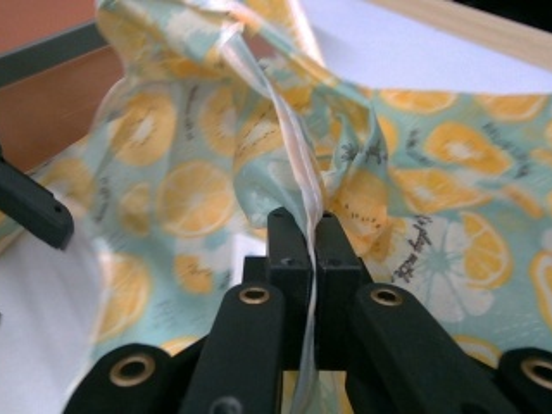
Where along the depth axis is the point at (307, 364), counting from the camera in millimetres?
roughly 81 millimeters
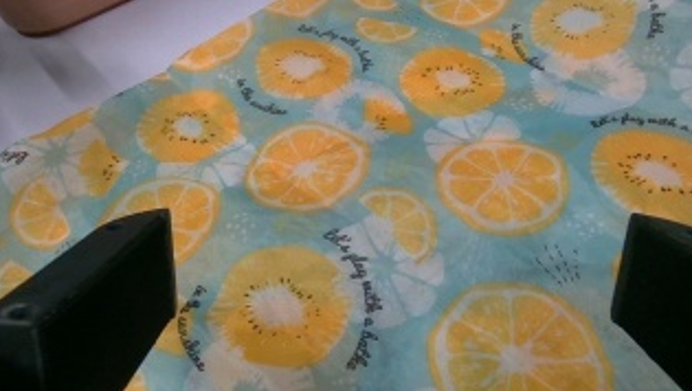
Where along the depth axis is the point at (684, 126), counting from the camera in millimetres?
roughly 195 millimeters
